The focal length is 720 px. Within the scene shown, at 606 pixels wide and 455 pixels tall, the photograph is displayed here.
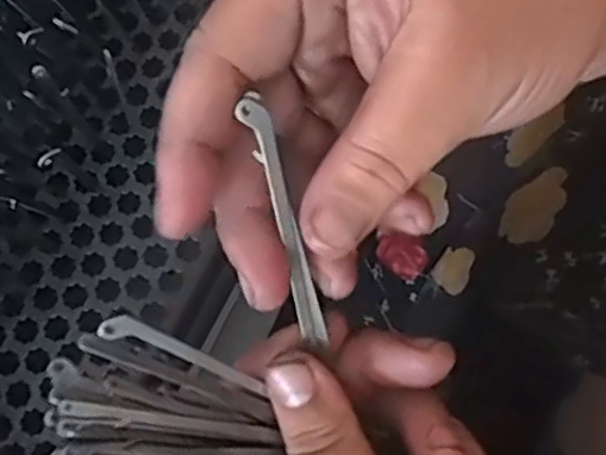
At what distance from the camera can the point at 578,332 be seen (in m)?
0.261

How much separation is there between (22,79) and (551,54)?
18.1 cm

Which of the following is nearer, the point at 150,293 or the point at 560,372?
the point at 150,293

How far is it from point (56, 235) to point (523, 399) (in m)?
0.176

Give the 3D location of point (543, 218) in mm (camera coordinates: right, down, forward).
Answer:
(98, -4, 297)

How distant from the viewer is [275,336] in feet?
0.693

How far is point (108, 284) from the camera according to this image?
0.656 feet

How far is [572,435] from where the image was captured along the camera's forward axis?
246 millimetres

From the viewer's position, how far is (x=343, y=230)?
17.5cm

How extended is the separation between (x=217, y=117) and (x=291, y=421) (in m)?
0.086

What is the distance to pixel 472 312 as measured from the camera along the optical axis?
0.308m

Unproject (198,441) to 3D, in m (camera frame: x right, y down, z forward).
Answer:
(-0.029, 0.058, 0.197)

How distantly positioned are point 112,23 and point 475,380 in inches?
7.61

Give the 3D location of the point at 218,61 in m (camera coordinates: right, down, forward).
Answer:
(-0.020, -0.040, 0.171)

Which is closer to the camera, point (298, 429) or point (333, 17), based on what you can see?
point (333, 17)

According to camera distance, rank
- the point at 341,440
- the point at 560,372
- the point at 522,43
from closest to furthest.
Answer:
the point at 522,43
the point at 341,440
the point at 560,372

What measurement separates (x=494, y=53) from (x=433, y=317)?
189 mm

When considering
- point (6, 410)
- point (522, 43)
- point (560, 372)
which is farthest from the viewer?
point (560, 372)

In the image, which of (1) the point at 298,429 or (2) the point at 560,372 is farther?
(2) the point at 560,372

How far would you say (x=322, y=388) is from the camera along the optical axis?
199 millimetres

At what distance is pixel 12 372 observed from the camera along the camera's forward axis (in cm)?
23.4

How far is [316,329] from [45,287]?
0.322 ft

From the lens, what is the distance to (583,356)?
256mm
